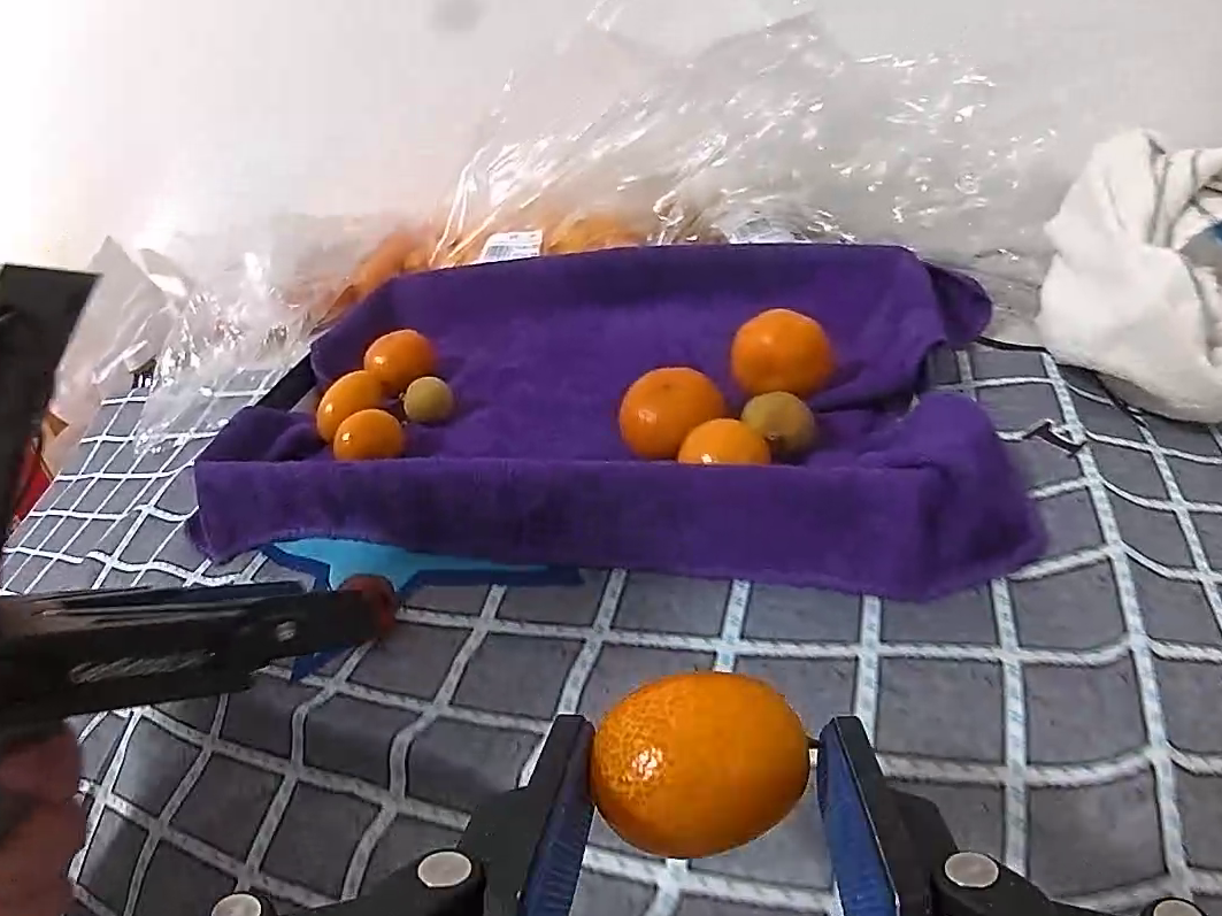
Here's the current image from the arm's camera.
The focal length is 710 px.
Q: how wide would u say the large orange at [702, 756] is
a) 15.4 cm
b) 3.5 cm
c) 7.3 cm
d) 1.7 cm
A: b) 3.5 cm
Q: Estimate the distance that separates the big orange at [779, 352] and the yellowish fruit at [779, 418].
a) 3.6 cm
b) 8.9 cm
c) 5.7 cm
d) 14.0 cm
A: a) 3.6 cm
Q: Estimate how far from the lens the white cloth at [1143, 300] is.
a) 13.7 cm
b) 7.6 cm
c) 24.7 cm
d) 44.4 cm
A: c) 24.7 cm
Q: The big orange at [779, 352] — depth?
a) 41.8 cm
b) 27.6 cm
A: b) 27.6 cm
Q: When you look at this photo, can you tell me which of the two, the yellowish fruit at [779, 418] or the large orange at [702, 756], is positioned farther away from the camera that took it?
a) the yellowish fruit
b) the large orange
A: a) the yellowish fruit
